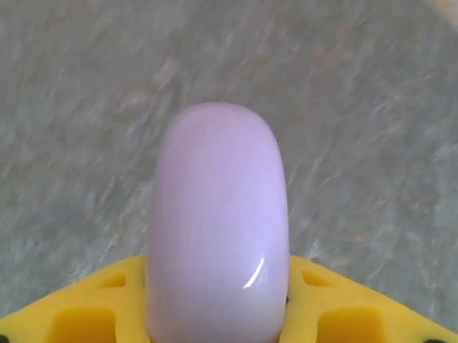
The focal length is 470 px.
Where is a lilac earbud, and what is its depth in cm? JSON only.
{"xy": [219, 242], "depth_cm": 6.0}
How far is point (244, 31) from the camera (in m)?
0.385
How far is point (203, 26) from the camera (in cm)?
37.1
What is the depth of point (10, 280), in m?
0.227
